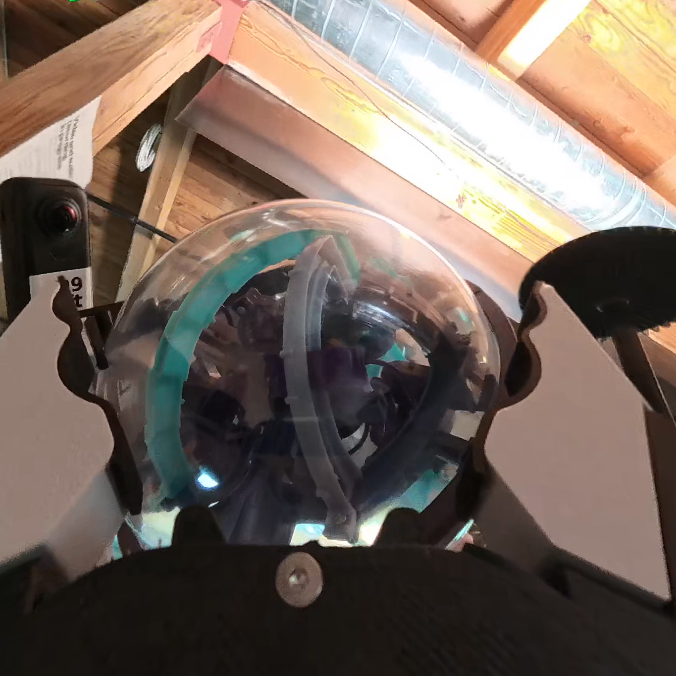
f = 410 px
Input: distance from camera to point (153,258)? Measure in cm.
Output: 340.1 centimetres
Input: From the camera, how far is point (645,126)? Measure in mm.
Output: 2202 millimetres
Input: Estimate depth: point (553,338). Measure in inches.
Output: 4.0 inches
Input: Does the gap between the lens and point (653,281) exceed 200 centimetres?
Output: No
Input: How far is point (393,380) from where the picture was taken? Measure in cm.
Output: 12.6 centimetres
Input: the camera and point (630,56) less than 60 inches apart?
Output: No
